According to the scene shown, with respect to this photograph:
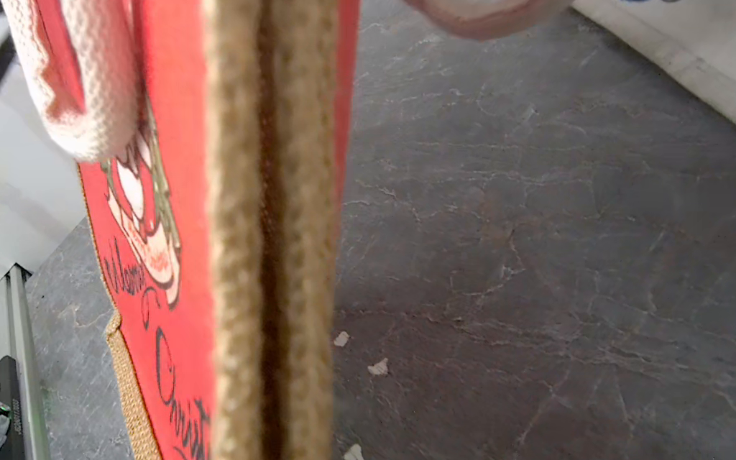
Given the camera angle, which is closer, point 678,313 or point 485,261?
point 678,313

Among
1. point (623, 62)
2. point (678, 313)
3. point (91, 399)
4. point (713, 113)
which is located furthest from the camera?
point (91, 399)

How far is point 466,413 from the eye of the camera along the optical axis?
0.699ft

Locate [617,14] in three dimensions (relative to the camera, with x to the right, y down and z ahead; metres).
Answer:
(0.131, -0.109, 0.313)

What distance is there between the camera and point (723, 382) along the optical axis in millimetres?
187

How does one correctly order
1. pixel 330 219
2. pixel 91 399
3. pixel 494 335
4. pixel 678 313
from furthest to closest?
pixel 91 399 → pixel 494 335 → pixel 678 313 → pixel 330 219

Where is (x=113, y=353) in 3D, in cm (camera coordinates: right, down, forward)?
(-20.6, 9.3, 35.5)

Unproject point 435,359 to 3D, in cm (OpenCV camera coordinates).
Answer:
(2.9, 5.6, 23.5)

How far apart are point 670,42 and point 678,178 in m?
0.076

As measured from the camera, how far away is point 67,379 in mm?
374

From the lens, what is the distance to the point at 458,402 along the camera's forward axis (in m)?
0.218

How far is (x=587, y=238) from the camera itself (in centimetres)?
24.2

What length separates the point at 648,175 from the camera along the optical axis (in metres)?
0.248

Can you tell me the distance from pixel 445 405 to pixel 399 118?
0.680 ft

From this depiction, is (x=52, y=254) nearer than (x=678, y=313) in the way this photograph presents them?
No

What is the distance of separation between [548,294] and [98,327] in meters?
0.365

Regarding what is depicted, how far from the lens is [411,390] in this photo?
0.756 ft

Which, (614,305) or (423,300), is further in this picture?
(423,300)

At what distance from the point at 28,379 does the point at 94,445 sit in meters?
0.159

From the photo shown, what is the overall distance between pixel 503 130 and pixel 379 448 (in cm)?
18.3

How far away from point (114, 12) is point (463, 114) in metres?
0.281

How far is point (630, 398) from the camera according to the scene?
7.64 inches

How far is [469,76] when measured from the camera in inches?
14.05
